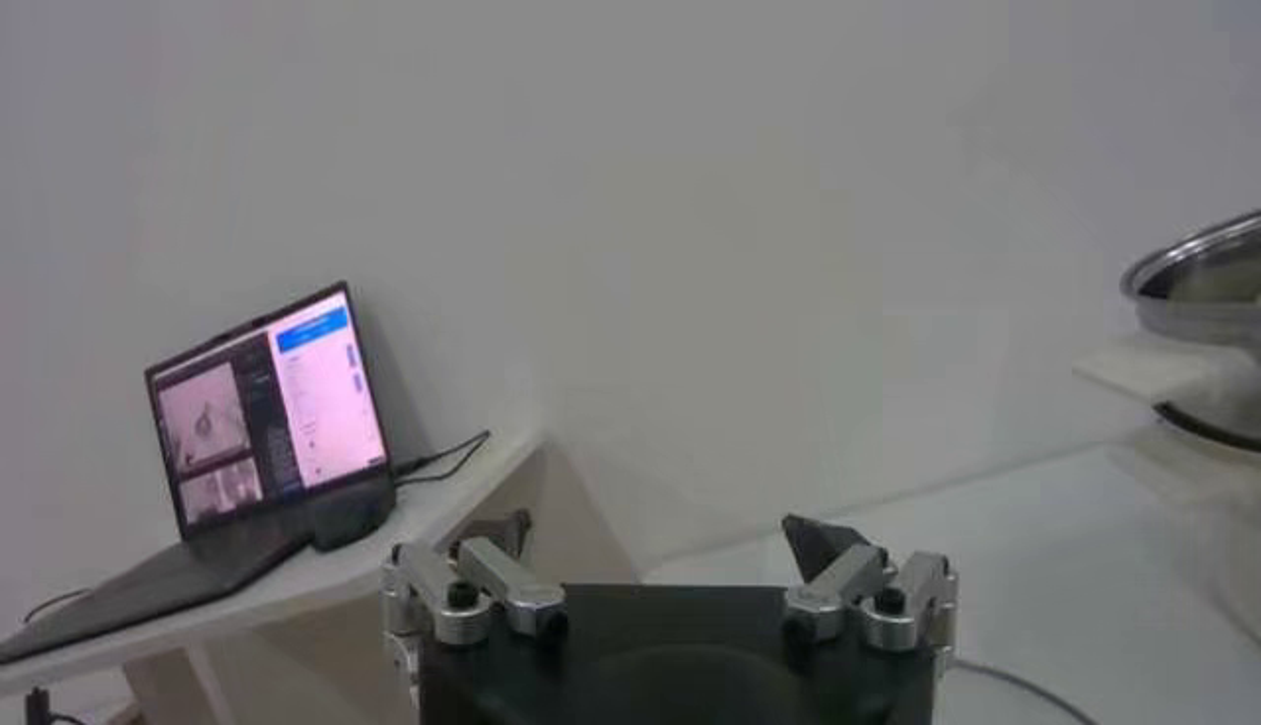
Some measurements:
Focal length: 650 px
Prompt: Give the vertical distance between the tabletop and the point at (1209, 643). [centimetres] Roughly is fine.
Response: Roughly 0 cm

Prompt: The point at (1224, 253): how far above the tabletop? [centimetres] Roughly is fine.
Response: Roughly 21 cm

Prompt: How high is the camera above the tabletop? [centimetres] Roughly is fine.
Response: Roughly 34 cm

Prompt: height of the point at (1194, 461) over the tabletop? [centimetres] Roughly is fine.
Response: Roughly 14 cm

